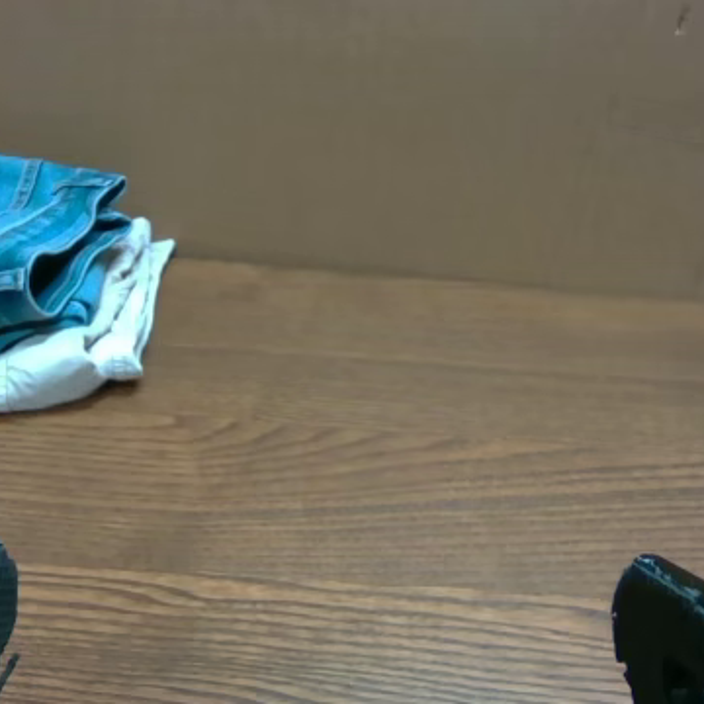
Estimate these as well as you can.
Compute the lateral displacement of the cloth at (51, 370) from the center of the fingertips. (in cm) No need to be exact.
left 16

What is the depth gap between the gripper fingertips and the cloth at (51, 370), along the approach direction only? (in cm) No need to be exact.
26

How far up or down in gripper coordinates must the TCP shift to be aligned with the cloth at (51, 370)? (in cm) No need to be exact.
down 10

